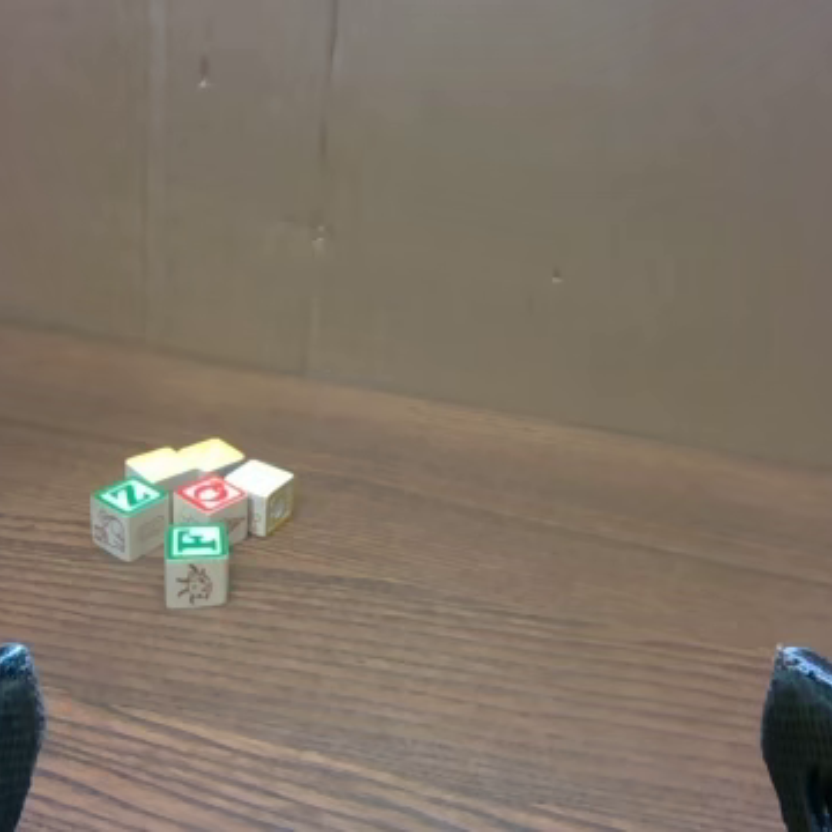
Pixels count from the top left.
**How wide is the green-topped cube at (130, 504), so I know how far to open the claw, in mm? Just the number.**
40

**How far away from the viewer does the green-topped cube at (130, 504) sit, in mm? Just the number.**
402

